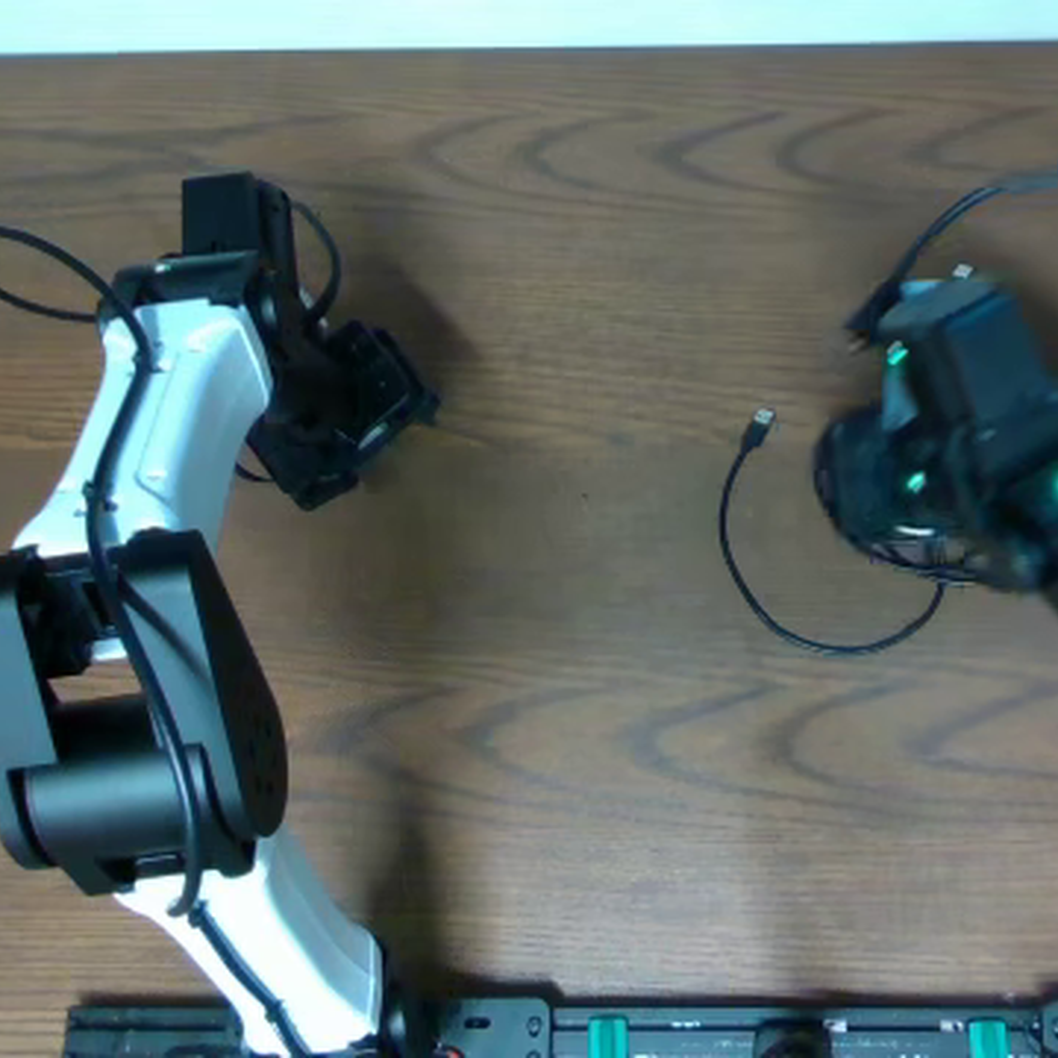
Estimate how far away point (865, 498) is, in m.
0.715
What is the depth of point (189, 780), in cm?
48.8
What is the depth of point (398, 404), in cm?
80.8
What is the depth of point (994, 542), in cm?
56.7
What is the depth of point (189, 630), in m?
0.474
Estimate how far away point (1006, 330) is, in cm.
58.6
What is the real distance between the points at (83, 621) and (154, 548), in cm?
5.5
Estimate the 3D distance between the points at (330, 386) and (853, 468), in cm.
30.3
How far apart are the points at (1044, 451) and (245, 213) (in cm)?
43.2
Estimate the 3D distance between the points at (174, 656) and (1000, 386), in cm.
35.7
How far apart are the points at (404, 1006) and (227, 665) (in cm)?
29.9
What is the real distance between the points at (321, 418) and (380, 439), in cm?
5.5
